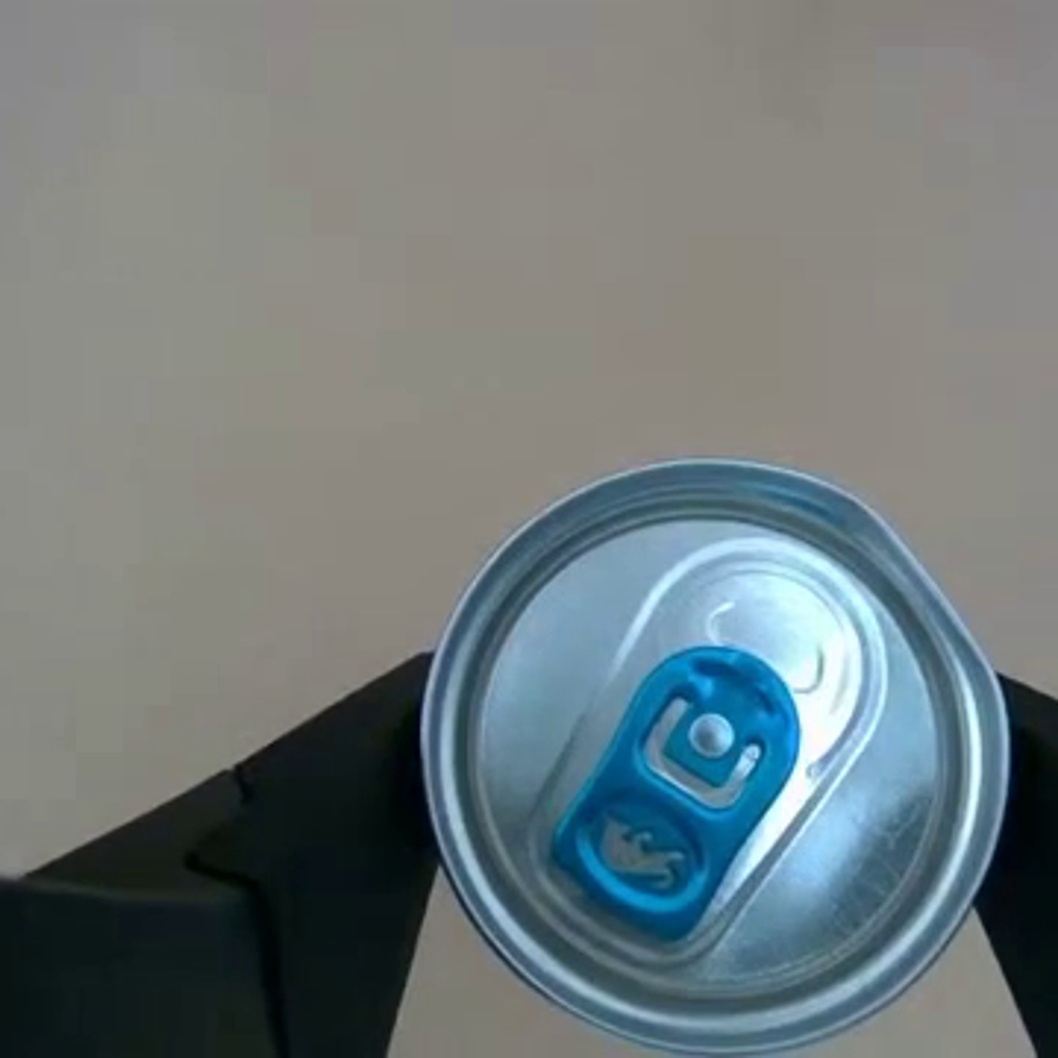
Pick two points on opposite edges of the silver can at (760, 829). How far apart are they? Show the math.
Real span: about 4.9 cm
Edges: (532, 524), (888, 999)
Apparent span = sqrt((888 - 532)^2 + (999 - 524)^2) = 594 px
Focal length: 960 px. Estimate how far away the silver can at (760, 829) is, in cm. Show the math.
Depth = focal length * real span / apparent span = 960 * 4.9 / 594 = 7.9 cm
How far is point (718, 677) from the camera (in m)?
0.082
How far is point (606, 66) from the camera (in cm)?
27.4
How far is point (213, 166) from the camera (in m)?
0.261
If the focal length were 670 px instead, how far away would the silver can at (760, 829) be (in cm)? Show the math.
Depth = focal length * real span / apparent span = 670 * 4.9 / 594 = 5.5 cm
